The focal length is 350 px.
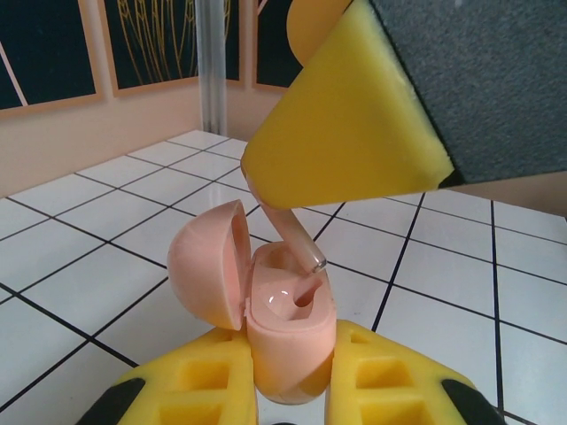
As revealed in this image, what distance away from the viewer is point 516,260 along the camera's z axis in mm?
413

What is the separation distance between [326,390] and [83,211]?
46.2 centimetres

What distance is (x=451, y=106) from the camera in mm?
56

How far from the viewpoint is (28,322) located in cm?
29.2

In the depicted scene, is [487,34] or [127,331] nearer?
[487,34]

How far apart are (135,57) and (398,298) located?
0.567 m

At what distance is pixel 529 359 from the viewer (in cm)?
28.9

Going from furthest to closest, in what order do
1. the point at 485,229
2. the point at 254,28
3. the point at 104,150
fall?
the point at 254,28
the point at 104,150
the point at 485,229

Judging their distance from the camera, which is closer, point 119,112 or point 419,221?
point 419,221

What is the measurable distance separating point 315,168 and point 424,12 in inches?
1.21

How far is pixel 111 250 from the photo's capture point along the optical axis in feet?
1.263

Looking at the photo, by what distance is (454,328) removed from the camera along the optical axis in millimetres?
314

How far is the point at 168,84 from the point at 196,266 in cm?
69.4

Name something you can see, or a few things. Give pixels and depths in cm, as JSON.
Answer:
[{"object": "held earbud", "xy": [290, 231], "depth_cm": 8.8}, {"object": "lid", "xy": [209, 262], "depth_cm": 7.0}, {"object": "charging case", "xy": [288, 322], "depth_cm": 7.3}]

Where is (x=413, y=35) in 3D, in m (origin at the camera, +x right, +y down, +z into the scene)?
(0.021, -0.028, 0.055)

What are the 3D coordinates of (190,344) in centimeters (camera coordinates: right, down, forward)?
(-2.0, 2.8, 7.6)

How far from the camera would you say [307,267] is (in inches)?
3.45

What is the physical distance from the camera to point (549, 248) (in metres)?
0.441
